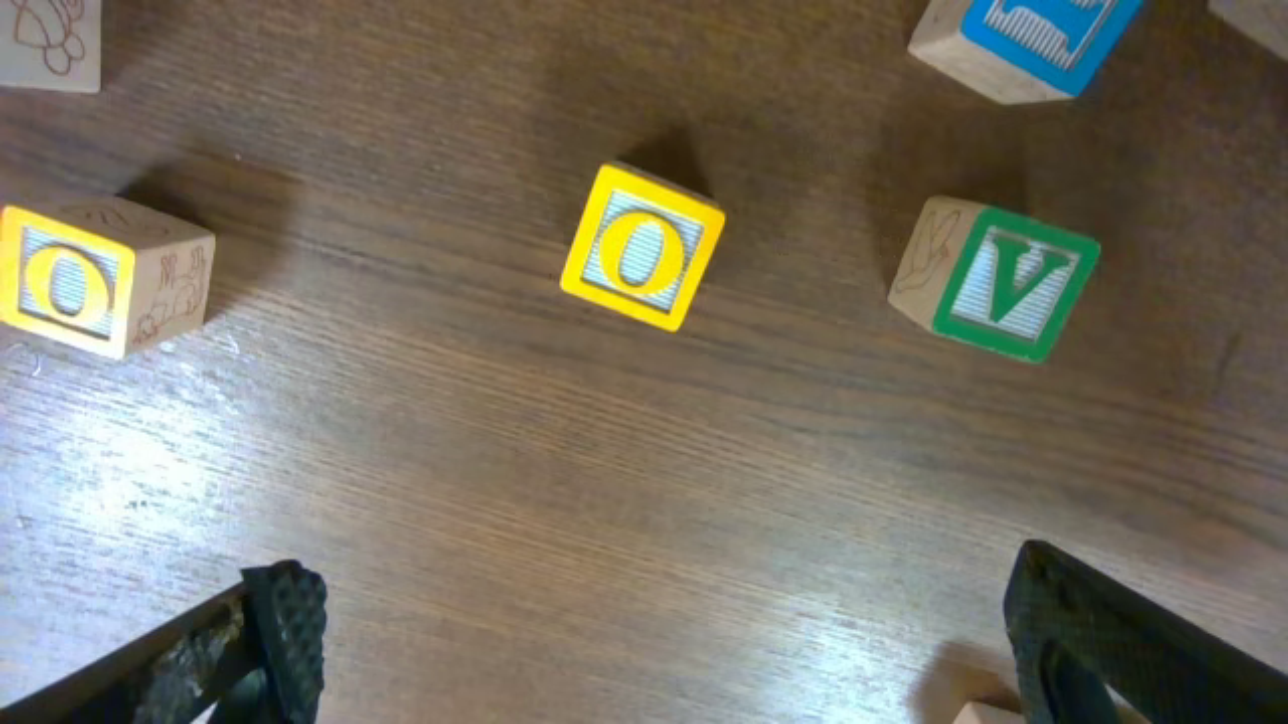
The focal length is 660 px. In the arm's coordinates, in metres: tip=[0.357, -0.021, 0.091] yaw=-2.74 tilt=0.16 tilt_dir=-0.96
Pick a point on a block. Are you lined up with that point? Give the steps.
Block: at (995, 268)
Going straight down, the gripper lands at: (653, 379)
Error right in the image ≈ 0.077 m
Error up in the image ≈ 0.039 m
Image right, in the arm's axes = (cos(yaw), sin(yaw)) = (cos(-2.74), sin(-2.74)) = (-0.920, -0.391)
Image up, in the arm's axes = (-sin(yaw), cos(yaw)) = (0.391, -0.920)
Move = error right · image right + error up · image up = 0.077 · (-0.920, -0.391) + 0.039 · (0.391, -0.920) = (-0.056, -0.066) m
New position = tip + move = (0.357, -0.021) + (-0.056, -0.066) = (0.301, -0.087) m
Distance to move = √((-0.056)² + (-0.066)²) = 0.087 m
Lined up (within 0.02 m)? 0.087 ≥ 0.02, so no
